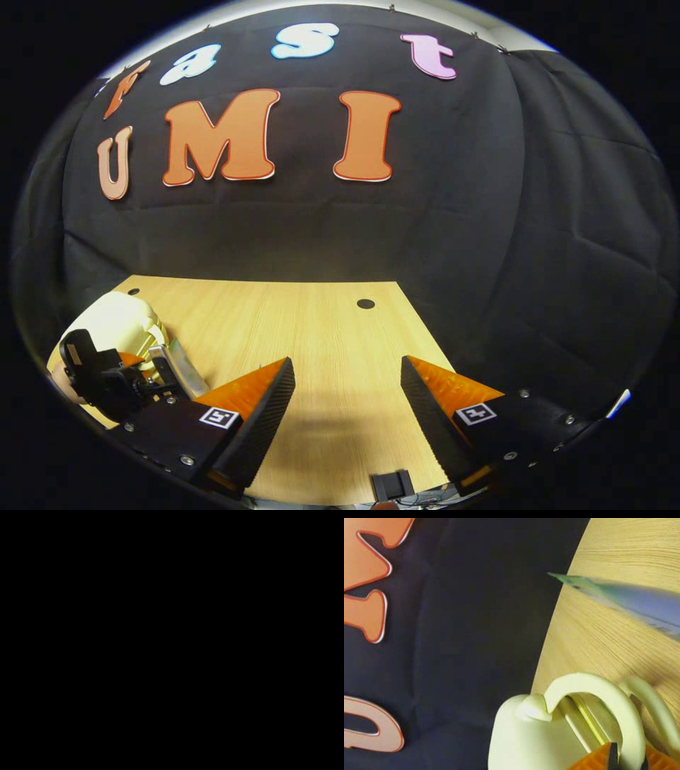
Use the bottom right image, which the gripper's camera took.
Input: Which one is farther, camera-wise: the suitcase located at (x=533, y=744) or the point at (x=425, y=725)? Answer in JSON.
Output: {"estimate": "point at (x=425, y=725)"}
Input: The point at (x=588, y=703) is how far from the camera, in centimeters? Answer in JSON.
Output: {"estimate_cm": 21.0}
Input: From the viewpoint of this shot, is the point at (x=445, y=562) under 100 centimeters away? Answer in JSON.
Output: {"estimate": true}
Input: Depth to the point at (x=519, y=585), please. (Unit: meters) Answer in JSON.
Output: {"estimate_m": 0.564}
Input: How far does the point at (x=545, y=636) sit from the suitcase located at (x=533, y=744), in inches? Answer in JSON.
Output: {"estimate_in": 18.0}
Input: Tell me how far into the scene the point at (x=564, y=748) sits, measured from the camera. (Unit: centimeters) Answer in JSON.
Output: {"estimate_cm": 18.6}
